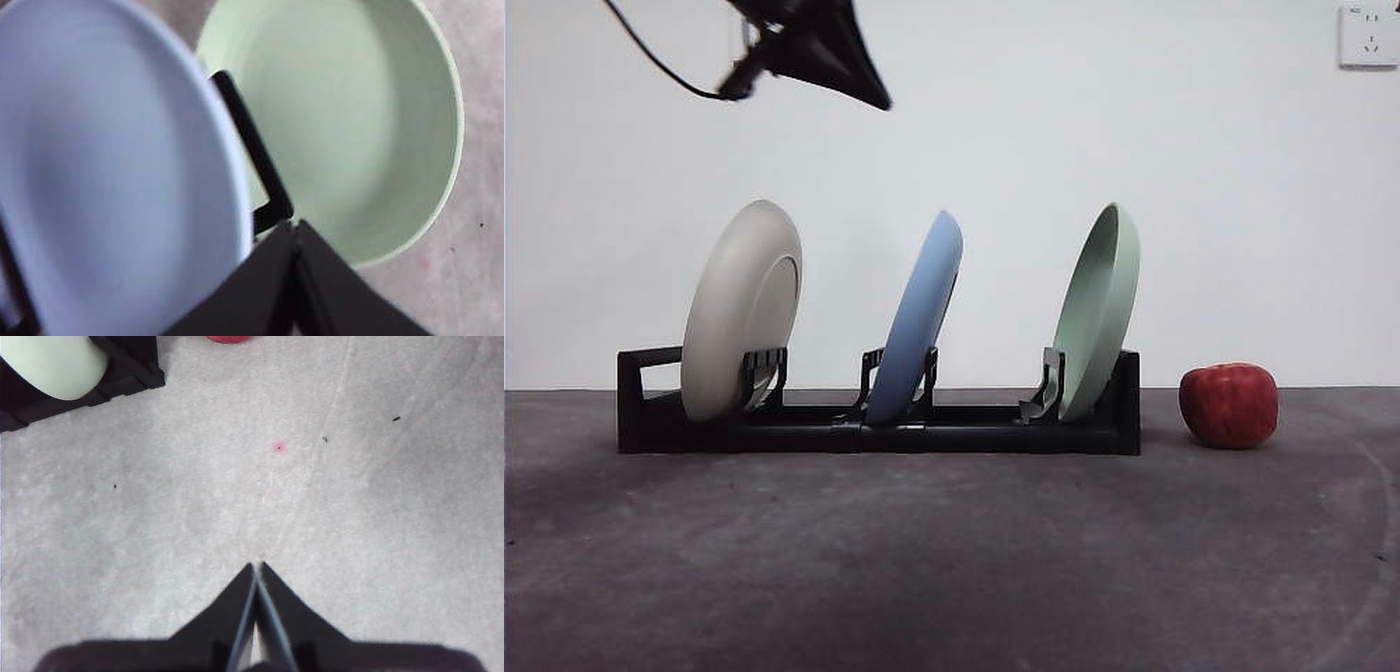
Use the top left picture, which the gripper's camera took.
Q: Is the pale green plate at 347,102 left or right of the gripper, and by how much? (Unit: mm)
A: 34 millimetres to the right
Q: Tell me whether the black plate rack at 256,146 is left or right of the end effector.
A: left
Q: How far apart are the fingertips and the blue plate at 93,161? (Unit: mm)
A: approx. 206 millimetres
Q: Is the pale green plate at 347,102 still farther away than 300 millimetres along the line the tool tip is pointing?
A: no
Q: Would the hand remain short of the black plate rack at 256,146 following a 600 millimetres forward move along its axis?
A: no
